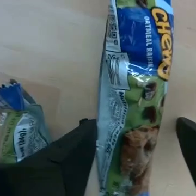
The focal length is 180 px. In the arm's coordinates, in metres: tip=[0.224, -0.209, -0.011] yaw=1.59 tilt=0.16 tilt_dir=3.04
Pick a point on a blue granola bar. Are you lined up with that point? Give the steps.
Blue granola bar: at (133, 82)
Where the gripper would land: (141, 126)
Gap right in the picture ≈ -0.006 m
Gap up in the picture ≈ 0.030 m
Picture right, in the arm's axes = (cos(yaw), sin(yaw)) = (cos(1.59), sin(1.59)) = (-0.019, 1.000)
Picture up, in the arm's axes = (-sin(yaw), cos(yaw)) = (-1.000, -0.019)
Move = gap right × picture right + gap up × picture up = -0.006 × (-0.019, 1.000) + 0.030 × (-1.000, -0.019) = (-0.030, -0.007) m
New position = tip + move = (0.224, -0.209) + (-0.030, -0.007) = (0.194, -0.216) m
Length of the move = √((-0.030)² + (-0.007)²) = 0.031 m
Lined up (within 0.02 m)? 0.031 ≥ 0.02, so no
